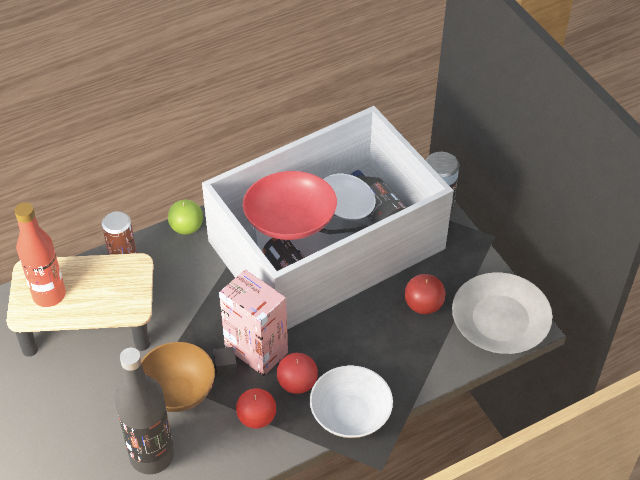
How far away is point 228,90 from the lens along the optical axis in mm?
3598

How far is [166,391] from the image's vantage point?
2040mm

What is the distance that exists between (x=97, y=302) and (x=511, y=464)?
77.8cm

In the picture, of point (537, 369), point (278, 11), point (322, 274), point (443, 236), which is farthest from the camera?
point (278, 11)

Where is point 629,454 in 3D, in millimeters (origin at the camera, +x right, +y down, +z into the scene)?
(543, 376, 2037)

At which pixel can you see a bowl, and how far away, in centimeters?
(180, 374), 206.2 centimeters

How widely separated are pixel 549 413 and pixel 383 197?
674 millimetres

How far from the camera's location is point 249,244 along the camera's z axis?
2.04 m

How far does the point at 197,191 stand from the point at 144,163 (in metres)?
0.20

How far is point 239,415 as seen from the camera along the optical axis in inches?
77.55

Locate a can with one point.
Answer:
(118, 233)

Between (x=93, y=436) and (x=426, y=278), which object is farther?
(x=426, y=278)

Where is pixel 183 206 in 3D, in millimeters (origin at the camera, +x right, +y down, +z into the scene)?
(-263, -64, 2233)

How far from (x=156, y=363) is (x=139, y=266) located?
7.25 inches

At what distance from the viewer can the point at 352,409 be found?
2.02 meters

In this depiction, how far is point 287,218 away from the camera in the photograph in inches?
84.81

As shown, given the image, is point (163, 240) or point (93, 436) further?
point (163, 240)

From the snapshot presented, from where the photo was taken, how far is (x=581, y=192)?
6.829 feet

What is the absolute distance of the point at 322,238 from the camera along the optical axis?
226.2cm
